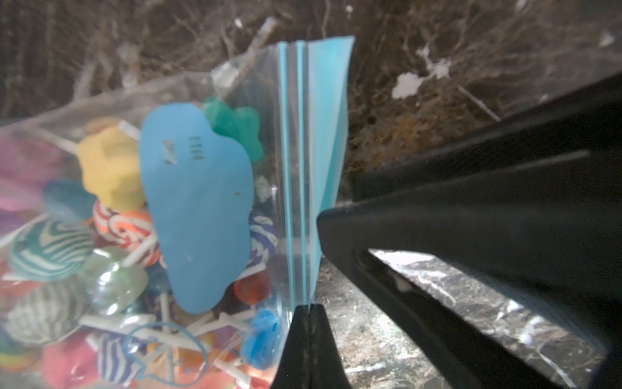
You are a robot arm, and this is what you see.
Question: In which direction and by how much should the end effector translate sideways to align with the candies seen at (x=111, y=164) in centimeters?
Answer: Measured sideways from the fingers, the position of the candies seen at (x=111, y=164) is 6 centimeters left.

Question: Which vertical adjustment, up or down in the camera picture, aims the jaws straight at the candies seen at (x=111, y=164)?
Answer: To be aimed dead at the candies seen at (x=111, y=164), I should move in my camera view up.

